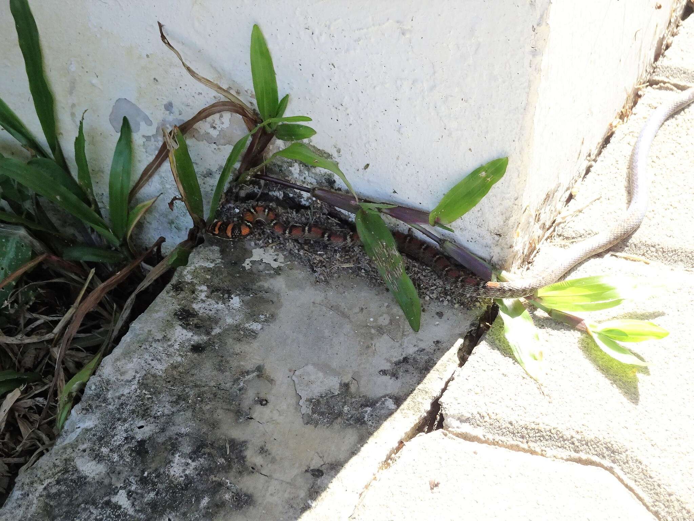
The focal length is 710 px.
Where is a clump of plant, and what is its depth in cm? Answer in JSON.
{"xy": [415, 220], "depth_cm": 46.9}
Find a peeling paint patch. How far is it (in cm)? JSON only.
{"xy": [129, 114], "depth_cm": 52.2}
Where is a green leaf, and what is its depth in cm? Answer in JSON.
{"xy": [121, 180], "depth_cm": 53.5}
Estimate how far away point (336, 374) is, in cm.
44.4
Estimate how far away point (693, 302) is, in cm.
45.5
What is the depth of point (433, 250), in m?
0.48
